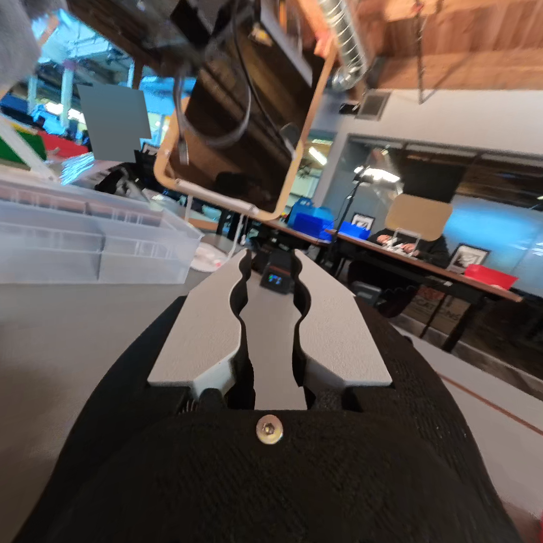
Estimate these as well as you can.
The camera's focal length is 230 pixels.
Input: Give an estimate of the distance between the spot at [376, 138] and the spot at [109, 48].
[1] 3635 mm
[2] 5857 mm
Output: [2]
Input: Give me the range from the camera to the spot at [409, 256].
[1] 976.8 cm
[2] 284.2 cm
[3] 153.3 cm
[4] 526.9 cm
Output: [3]
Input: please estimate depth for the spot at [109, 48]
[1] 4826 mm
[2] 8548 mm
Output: [1]
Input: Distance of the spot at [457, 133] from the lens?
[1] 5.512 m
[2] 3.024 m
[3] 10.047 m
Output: [2]
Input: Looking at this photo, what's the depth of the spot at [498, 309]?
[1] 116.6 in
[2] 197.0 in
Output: [1]
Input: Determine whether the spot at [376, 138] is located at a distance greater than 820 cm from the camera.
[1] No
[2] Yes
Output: [1]
